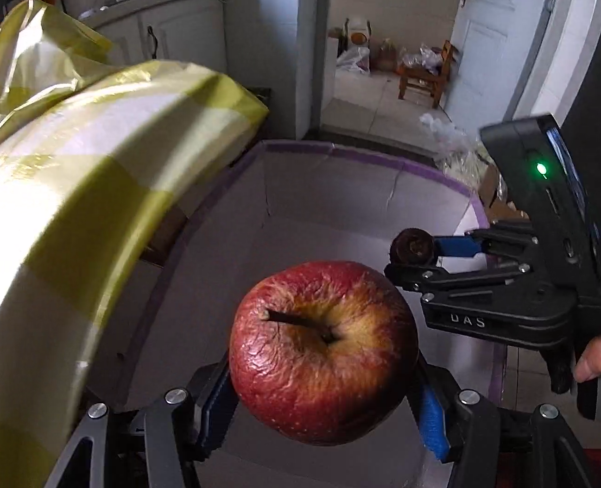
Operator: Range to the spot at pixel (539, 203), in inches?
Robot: Approximately 3.2 inches.
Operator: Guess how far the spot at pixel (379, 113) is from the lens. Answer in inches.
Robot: Approximately 61.7 inches.
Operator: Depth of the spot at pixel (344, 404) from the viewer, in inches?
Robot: Approximately 2.7 inches.
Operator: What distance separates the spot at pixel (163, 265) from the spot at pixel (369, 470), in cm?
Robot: Approximately 24.3 centimeters.
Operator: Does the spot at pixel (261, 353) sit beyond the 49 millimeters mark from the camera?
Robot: Yes.
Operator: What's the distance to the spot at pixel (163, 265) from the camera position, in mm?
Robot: Approximately 203 millimeters.
